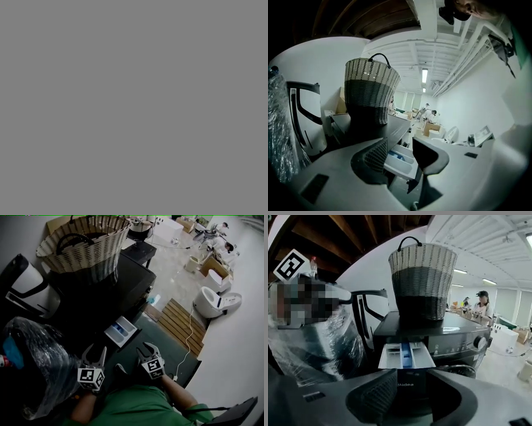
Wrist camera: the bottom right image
Distance of the drawer near x=404, y=355 from the lens? Round it. Answer: 29 centimetres.
Distance of the surface at x=372, y=317 from the lens? Round it. Answer: 116 centimetres.
Distance of the surface at x=338, y=360 from the lens? Round it. Answer: 43 centimetres.
